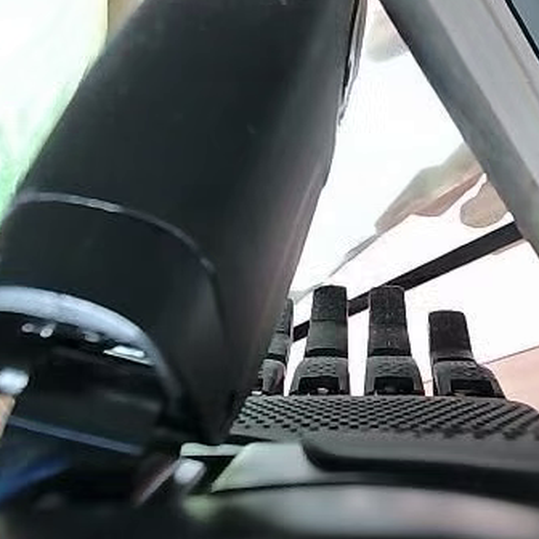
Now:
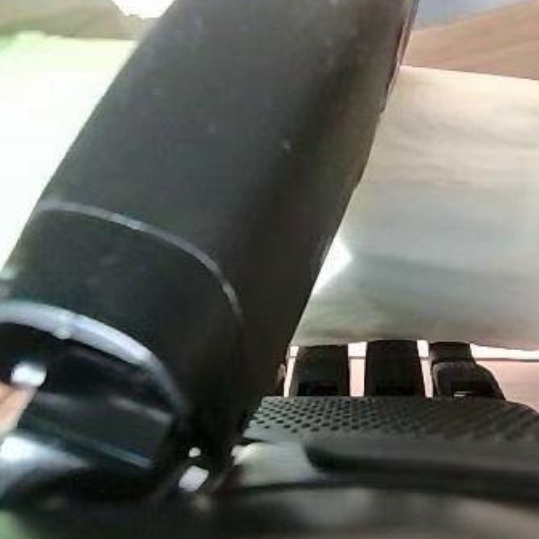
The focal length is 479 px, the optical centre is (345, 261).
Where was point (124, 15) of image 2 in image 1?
hidden
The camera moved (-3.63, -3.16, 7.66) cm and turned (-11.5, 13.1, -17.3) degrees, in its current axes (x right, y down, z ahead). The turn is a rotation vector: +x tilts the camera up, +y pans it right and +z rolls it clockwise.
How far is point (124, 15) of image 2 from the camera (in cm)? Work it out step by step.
In image 1: hidden, so can't triangulate
Estimated depth: about 16.9 cm
